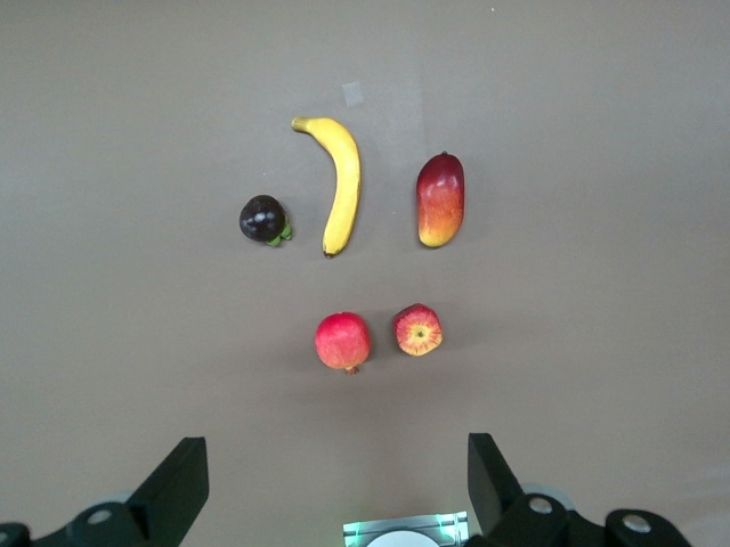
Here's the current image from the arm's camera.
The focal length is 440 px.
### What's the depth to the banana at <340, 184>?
59.0 cm

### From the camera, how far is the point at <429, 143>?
60.9 cm

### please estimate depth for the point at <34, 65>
59.3 cm

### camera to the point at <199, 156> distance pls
61.1 cm

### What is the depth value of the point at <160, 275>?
63.5 cm

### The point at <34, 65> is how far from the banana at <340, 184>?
44.4 cm

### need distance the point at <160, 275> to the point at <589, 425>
67.6 cm

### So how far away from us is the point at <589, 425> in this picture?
66.7 cm

